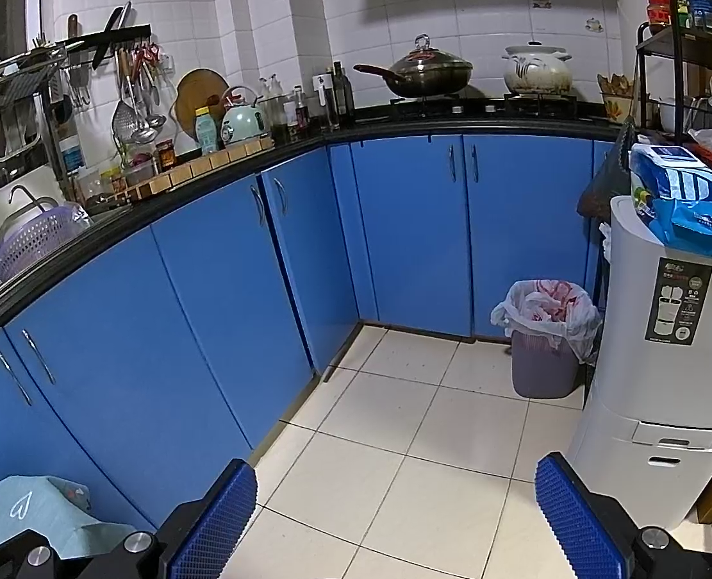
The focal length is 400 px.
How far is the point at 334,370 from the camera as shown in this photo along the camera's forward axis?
138.3 centimetres

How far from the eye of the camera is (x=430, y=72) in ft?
3.903

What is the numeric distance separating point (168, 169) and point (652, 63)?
1662 millimetres

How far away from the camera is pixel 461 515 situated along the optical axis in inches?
31.28

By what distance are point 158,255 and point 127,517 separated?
57.0 cm

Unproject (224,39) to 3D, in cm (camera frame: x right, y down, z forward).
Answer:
(-57.8, -109.0, 138.2)

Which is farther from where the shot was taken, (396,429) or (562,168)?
(396,429)

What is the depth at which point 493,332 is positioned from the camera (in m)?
1.315

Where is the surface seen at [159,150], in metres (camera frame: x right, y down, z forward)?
(-0.680, -0.501, 1.189)

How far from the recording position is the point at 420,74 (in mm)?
1202

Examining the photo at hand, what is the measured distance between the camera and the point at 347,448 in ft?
3.456

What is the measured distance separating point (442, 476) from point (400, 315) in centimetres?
67.5

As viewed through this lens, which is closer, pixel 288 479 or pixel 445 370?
pixel 288 479

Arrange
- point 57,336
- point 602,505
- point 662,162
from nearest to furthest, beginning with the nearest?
1. point 602,505
2. point 662,162
3. point 57,336

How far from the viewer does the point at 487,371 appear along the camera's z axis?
123.0cm

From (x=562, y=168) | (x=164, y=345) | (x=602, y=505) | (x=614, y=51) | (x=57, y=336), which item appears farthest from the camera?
(x=614, y=51)

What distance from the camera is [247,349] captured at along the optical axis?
1020 millimetres

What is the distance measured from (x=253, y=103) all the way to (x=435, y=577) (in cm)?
154.6

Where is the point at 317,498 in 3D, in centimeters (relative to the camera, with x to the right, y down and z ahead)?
(-11.0, 53.4, 91.8)

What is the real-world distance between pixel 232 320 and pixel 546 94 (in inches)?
46.07

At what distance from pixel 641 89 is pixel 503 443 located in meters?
1.033

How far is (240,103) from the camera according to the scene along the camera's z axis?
1.346 meters

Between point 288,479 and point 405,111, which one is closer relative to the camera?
point 288,479
